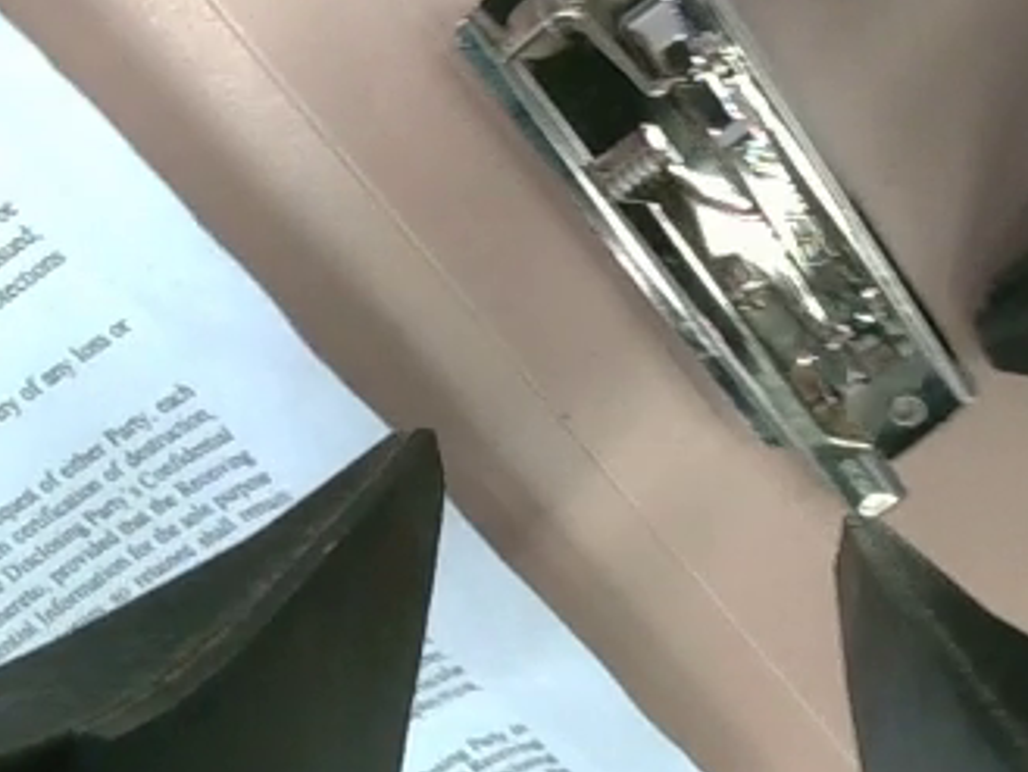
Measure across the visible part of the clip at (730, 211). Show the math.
Real size ≈ 3.3 cm
Edge pixels: (633, 276), (818, 153)
Apparent size = √((818 - 633)² + (276 - 153)²) = 222 px
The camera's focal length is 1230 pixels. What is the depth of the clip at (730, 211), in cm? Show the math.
Distance = focal length × real size / apparent size = 1230 × 3.3 / 222 = 18.3 cm
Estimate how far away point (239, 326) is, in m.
0.183
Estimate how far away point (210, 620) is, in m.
0.101
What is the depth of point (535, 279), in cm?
18.7
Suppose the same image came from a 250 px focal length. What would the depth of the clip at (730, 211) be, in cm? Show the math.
Distance = focal length × real size / apparent size = 250 × 3.3 / 222 = 3.7 cm
